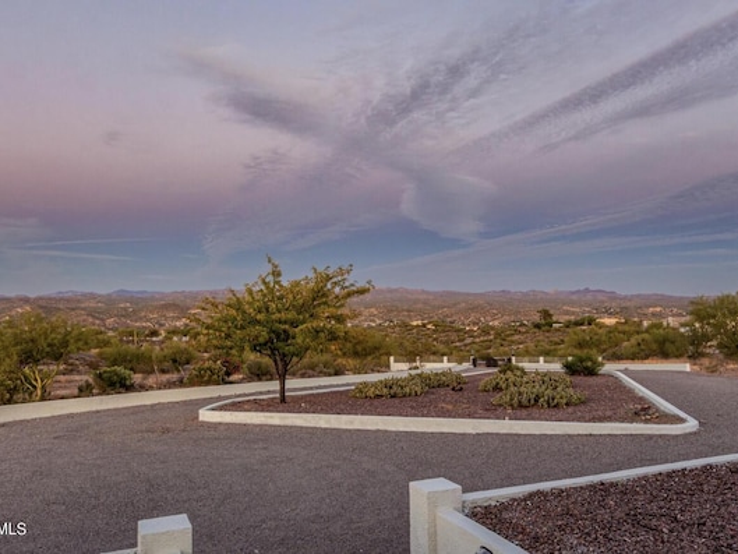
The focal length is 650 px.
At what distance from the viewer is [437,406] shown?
1657 centimetres

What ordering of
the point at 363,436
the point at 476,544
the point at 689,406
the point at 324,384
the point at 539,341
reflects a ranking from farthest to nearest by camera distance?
1. the point at 539,341
2. the point at 324,384
3. the point at 689,406
4. the point at 363,436
5. the point at 476,544

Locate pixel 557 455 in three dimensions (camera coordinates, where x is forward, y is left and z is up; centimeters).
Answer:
(1103, -323, -307)

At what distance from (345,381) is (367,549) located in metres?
18.7

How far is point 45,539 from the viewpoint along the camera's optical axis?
7.31 metres

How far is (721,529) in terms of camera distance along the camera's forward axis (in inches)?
226

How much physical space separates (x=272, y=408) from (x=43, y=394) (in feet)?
31.2

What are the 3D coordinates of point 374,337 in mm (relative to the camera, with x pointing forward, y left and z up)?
(36999, -325, -3447)

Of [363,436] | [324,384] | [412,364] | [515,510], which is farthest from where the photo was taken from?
[412,364]

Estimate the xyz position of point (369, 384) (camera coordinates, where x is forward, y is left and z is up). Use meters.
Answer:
(20.10, 0.00, -3.35)

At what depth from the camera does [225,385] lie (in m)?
22.6

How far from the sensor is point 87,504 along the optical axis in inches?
344

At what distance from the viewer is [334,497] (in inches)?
344

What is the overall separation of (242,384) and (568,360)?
12.7 meters

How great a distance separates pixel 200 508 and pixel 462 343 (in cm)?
4945

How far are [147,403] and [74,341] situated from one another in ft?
13.8

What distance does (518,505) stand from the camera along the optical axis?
6.68 metres

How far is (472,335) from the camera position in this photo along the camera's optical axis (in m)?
65.0

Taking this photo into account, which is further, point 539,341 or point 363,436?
point 539,341

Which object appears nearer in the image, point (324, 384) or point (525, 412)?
point (525, 412)

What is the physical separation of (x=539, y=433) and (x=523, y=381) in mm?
5705

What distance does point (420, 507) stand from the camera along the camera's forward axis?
621cm

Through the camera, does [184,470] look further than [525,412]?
No
